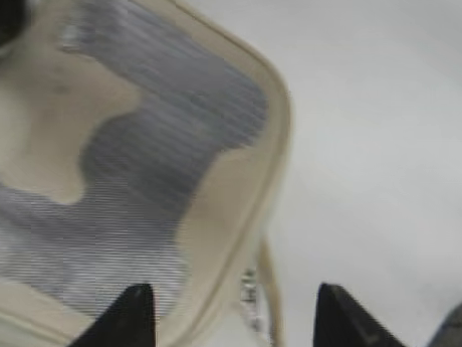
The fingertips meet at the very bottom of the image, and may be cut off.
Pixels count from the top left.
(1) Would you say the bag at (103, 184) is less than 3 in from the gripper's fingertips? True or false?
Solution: false
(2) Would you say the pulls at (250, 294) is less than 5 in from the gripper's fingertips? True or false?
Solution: false
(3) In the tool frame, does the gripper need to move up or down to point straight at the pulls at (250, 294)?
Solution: down
